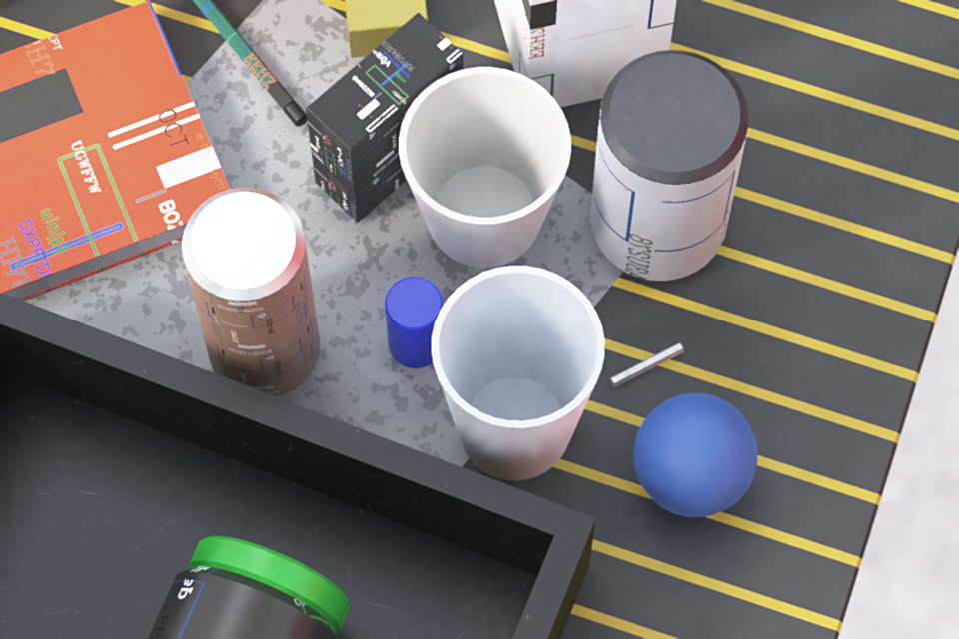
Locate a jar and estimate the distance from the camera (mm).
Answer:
(249,596), 1201 mm

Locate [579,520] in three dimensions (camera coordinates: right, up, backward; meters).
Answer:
(0.044, -0.088, -1.221)

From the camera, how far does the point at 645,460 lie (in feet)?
4.15

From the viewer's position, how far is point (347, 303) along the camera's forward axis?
4.393 ft

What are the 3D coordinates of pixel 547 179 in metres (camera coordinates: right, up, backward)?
(0.032, 0.066, -1.320)

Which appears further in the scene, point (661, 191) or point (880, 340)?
point (880, 340)

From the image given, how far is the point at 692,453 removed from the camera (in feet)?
4.11

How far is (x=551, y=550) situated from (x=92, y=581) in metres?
0.22

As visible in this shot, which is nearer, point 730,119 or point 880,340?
point 730,119

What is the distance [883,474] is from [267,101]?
35.2cm

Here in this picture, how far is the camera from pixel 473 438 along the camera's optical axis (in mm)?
1251

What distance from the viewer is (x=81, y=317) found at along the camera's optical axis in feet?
4.38

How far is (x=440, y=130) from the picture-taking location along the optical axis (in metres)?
1.32

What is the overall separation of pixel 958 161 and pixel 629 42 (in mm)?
176

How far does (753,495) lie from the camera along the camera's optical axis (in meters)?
1.30

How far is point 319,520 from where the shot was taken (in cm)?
129.6

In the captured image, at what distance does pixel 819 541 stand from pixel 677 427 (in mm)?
95
